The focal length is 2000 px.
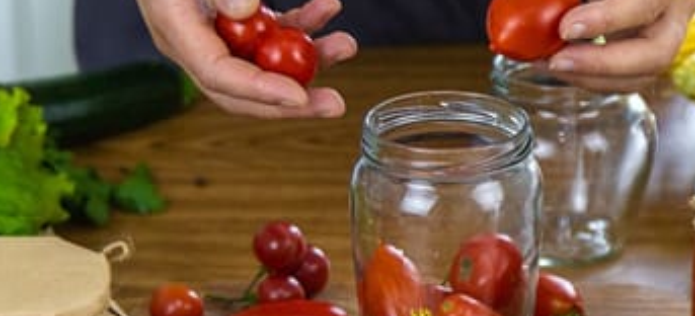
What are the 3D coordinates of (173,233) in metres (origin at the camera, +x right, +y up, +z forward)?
(-0.15, -0.07, 1.76)

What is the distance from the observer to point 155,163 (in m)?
1.92

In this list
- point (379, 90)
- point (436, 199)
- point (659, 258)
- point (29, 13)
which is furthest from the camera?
point (29, 13)

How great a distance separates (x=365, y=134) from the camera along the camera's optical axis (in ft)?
4.61

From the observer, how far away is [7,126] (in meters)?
1.71

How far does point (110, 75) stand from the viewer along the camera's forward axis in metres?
1.98

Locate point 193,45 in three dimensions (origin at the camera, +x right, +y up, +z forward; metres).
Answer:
(-0.12, 0.09, 1.54)

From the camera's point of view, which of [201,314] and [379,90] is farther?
[379,90]

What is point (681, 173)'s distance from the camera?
1842 mm

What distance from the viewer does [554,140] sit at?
1.71 m

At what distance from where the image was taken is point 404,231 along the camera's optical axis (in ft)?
4.69

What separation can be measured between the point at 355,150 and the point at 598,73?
0.44 m

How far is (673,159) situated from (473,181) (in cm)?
51

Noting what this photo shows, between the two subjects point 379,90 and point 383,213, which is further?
point 379,90

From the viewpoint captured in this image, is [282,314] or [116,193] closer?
[282,314]

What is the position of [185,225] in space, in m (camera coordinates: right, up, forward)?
(-0.14, -0.06, 1.78)

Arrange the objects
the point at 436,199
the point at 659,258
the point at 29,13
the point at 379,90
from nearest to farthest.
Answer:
the point at 436,199, the point at 659,258, the point at 379,90, the point at 29,13

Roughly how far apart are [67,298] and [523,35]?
1.54 feet

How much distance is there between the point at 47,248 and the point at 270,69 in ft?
1.03

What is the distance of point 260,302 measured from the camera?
5.17ft

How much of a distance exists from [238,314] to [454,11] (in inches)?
29.2

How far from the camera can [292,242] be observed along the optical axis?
63.4 inches

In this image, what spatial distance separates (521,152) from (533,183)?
0.04 meters
